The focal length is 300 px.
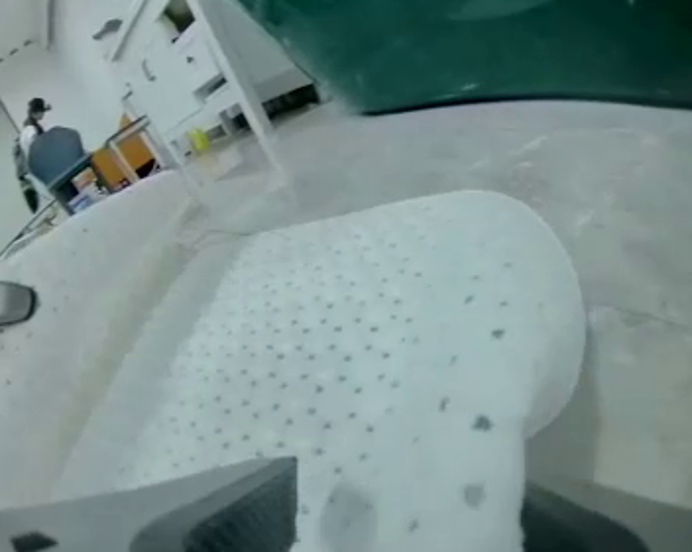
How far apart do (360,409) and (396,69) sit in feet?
1.964

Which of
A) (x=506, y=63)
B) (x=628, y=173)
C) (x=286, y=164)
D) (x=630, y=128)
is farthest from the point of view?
(x=286, y=164)

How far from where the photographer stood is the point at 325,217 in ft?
1.038

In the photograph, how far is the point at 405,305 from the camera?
171mm

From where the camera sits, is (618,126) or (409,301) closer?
(409,301)

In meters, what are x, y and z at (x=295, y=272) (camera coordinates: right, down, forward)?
(-0.041, -0.004, 0.248)

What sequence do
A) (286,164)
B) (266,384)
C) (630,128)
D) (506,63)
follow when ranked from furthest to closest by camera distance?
1. (286,164)
2. (506,63)
3. (630,128)
4. (266,384)

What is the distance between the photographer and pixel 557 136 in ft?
0.950

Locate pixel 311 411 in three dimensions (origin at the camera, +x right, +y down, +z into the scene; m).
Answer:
(-0.019, 0.069, 0.143)

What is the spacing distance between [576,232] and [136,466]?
34.5 centimetres

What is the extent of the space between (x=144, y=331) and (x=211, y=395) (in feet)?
0.553

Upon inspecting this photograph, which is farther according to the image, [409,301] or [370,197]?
[370,197]

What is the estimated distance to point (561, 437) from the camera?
0.289ft

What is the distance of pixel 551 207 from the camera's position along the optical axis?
0.645 feet

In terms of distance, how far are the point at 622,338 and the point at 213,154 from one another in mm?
1593

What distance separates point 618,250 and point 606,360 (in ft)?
0.291

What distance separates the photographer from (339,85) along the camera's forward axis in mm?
631

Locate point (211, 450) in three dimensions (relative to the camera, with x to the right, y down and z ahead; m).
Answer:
(-0.081, 0.098, 0.150)

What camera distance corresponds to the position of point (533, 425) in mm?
94

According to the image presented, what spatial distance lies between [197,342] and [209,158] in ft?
4.309

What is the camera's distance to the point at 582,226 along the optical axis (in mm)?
169

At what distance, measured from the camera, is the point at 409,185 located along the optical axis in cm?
30.2

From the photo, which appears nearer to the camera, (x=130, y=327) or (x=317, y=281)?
(x=317, y=281)
